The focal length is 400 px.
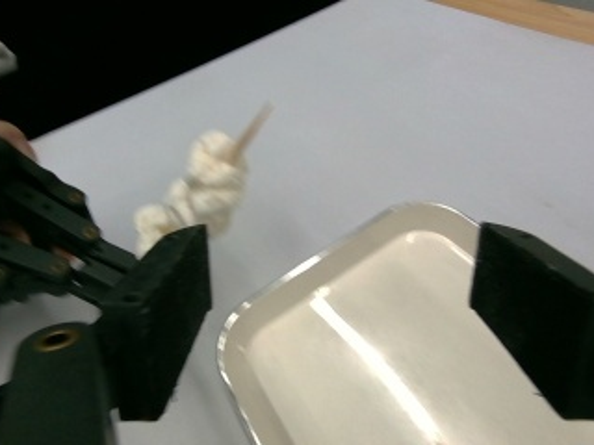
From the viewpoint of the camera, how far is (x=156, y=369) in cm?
7.1

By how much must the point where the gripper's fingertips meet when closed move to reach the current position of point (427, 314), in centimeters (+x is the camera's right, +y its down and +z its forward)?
(5.5, 4.0, 9.1)

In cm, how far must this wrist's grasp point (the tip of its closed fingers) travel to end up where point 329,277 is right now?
11.8

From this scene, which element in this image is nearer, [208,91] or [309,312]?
[309,312]

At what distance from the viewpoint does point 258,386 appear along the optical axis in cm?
19.7

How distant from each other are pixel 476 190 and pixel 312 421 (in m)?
0.17

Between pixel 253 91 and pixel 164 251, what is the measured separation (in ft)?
1.15

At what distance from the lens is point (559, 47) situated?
34.5 centimetres

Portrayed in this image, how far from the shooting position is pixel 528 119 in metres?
0.29

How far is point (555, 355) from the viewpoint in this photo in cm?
7.1

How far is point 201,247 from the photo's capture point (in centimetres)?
9.8

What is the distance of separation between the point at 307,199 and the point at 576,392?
0.23 m

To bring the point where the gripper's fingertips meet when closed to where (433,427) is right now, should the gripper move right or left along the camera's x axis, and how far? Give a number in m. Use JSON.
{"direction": "right", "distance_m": 0.046}

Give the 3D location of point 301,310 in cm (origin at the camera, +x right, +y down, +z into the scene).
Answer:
(0.3, 4.8, 22.2)

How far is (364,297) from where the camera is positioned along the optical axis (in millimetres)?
218

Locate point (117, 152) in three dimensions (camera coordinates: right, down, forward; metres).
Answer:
(-0.169, -0.066, 0.383)

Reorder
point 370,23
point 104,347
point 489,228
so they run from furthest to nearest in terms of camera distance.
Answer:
point 370,23 > point 489,228 > point 104,347

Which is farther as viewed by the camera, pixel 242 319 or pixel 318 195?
pixel 318 195

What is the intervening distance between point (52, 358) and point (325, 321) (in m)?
0.17

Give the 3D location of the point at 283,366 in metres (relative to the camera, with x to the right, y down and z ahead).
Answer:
(-0.007, 0.072, 0.202)

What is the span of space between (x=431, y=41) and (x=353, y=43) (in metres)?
0.08

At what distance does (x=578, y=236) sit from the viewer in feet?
0.71

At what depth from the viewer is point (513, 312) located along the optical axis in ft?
0.27

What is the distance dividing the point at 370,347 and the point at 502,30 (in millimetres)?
353

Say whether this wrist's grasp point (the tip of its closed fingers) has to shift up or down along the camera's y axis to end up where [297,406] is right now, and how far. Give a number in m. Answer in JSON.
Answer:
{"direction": "down", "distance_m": 0.079}

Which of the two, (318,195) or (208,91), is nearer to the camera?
(318,195)

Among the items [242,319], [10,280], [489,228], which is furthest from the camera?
[242,319]
